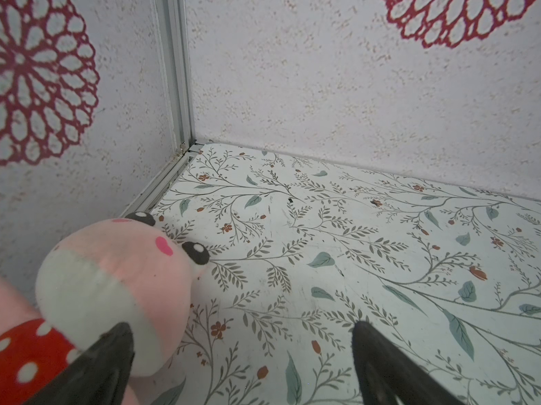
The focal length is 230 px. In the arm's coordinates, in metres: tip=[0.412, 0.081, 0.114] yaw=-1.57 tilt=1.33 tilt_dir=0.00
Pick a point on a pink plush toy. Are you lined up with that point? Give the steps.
Pink plush toy: pixel (117, 273)
Spot straight below the gripper: (240, 403)
Gap right in the picture ≈ -0.078 m
Gap up in the picture ≈ 0.045 m
Picture right, in the arm's axes = (cos(yaw), sin(yaw)) = (cos(-1.57), sin(-1.57)) = (0.001, -1.000)
Picture up, in the arm's axes = (-sin(yaw), cos(yaw)) = (1.000, 0.001)
Move = gap right × picture right + gap up × picture up = -0.078 × (0.001, -1.000) + 0.045 × (1.000, 0.001) = (0.045, 0.078) m
Target = tip + move = (0.412, 0.081) + (0.045, 0.078) = (0.457, 0.159) m
Length of the move = √(0.045² + 0.078²) = 0.090 m
Lined up (within 0.02 m)? 0.090 ≥ 0.02, so no
